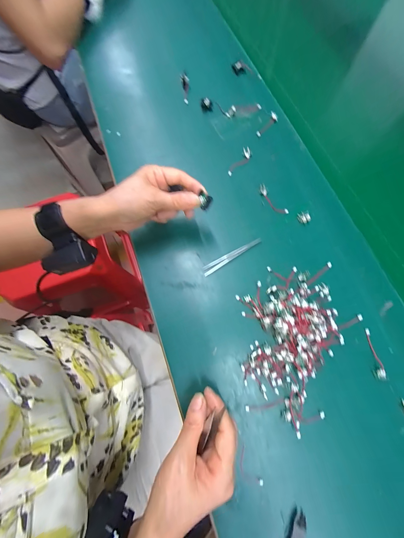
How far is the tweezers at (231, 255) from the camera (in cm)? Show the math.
Edge pixels: (203, 272), (260, 238)
True size across the line of sight ≈ 10.3 cm
Size in the image = √((260 − 203)² + (272 − 238)²) = 66 px
Focal length ≈ 220 px
Depth = focal length × true size / size in the image = 220 × 10.3 / 66 = 34.3 cm
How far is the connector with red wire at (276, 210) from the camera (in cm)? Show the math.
Edge pixels: (260, 185), (287, 214)
True size across the line of sight ≈ 6.6 cm
Size in the image = √((287 − 260)² + (214 − 185)²) = 40 px
Depth = focal length × true size / size in the image = 220 × 6.6 / 40 = 36.3 cm
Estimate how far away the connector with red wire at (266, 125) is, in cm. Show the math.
Edge pixels: (275, 113), (257, 137)
True size across the line of sight ≈ 5.5 cm
Size in the image = √((275 − 257)² + (137 − 113)²) = 30 px
Depth = focal length × true size / size in the image = 220 × 5.5 / 30 = 40.3 cm
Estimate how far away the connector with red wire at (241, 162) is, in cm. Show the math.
Edge pixels: (249, 147), (229, 176)
True size across the line of sight ≈ 6.1 cm
Size in the image = √((249 − 229)² + (176 − 147)²) = 35 px
Depth = focal length × true size / size in the image = 220 × 6.1 / 35 = 38.3 cm
